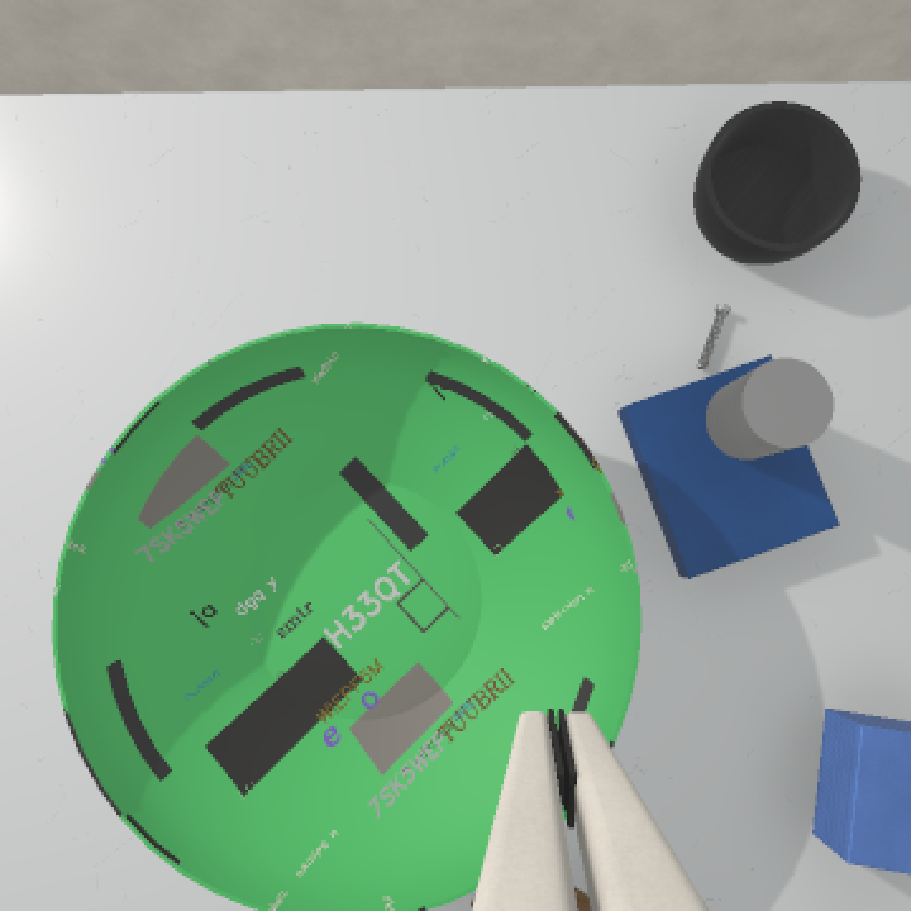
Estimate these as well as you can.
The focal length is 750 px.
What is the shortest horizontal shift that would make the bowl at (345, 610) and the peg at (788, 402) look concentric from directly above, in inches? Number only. 8.2
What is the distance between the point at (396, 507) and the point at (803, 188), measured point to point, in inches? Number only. 10.7
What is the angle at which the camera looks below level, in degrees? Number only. 84
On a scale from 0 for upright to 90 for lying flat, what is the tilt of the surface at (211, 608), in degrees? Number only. 60
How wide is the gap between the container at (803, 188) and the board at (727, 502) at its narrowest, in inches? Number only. 1.9
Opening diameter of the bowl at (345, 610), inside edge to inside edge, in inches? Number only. 9.6
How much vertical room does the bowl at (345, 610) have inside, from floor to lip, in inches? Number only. 2.3
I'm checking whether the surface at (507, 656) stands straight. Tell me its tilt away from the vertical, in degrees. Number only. 59
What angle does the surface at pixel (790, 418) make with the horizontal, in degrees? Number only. 0
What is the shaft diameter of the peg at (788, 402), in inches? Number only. 1.5
